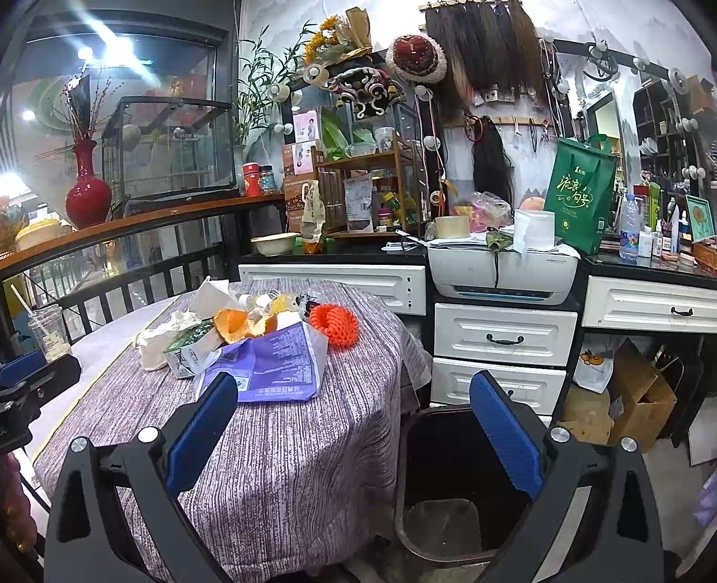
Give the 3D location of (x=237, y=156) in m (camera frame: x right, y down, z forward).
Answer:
(-0.620, -0.698, 1.276)

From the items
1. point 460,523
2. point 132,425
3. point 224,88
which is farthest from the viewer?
point 224,88

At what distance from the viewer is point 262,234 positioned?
1624 millimetres

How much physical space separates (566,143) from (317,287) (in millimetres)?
837

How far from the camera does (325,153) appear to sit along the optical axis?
3.364 ft

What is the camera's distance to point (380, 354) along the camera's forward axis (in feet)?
1.219

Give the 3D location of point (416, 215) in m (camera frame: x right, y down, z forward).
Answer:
(0.225, -0.295, 1.071)

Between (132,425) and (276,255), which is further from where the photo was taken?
(276,255)

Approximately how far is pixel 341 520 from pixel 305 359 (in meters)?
0.201

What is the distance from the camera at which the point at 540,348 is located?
0.691 meters

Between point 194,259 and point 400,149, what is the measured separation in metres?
1.332

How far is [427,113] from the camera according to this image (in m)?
0.927

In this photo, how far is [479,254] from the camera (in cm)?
66.1

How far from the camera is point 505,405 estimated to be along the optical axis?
8.1 cm

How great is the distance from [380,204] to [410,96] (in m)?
0.483

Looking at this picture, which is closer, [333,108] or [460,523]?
[460,523]

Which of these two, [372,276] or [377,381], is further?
[372,276]

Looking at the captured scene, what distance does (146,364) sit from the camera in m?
0.343

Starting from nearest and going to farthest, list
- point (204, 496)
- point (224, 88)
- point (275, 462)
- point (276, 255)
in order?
point (204, 496), point (275, 462), point (276, 255), point (224, 88)

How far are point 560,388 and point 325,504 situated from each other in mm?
789

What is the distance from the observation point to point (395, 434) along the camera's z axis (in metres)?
0.330

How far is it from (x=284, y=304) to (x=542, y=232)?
0.615 metres

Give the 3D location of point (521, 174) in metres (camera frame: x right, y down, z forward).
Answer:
(0.628, -0.452, 0.915)
